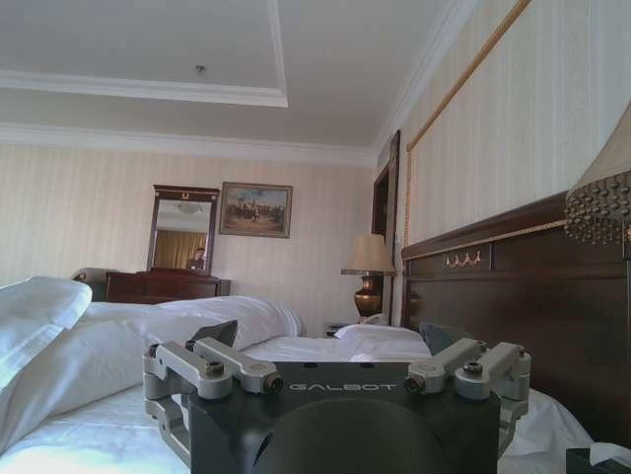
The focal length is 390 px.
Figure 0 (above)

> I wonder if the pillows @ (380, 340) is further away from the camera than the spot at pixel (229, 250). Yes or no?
no
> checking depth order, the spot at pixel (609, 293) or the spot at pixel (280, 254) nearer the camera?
the spot at pixel (609, 293)
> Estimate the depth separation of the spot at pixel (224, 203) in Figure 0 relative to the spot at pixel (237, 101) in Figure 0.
approx. 0.89m
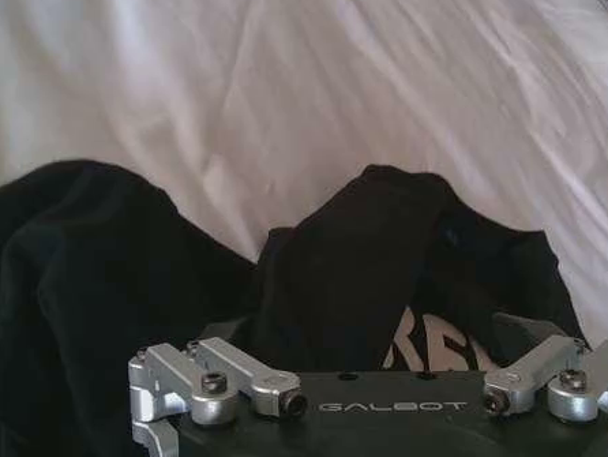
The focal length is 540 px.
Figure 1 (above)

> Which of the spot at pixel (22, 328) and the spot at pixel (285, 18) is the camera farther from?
the spot at pixel (285, 18)
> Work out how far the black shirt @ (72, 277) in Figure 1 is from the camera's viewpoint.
approx. 0.18m
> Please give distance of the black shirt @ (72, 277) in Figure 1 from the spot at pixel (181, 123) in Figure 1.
approx. 0.15m
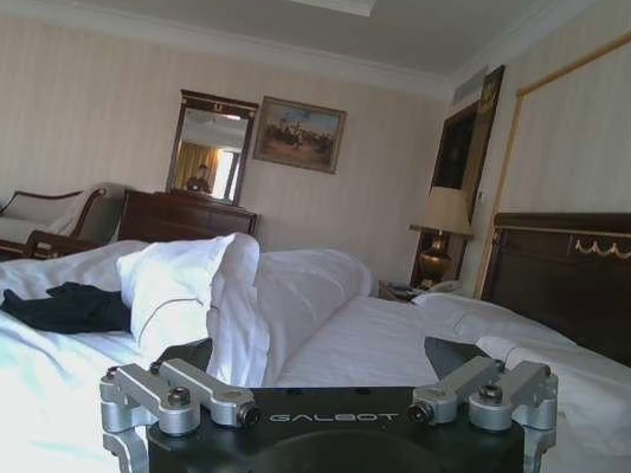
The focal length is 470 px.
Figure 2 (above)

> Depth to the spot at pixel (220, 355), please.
approx. 0.83m
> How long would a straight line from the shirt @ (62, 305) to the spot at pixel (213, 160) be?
approx. 3.56m
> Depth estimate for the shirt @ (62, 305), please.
approx. 0.97m
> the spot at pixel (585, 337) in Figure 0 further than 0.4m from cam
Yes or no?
yes
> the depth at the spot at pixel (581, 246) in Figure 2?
approx. 2.01m
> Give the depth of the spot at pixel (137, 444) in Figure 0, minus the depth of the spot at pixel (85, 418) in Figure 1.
0.58m
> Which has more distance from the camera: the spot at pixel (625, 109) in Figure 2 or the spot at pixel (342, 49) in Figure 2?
the spot at pixel (342, 49) in Figure 2
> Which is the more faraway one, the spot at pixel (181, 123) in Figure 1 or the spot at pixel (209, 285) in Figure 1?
the spot at pixel (181, 123) in Figure 1
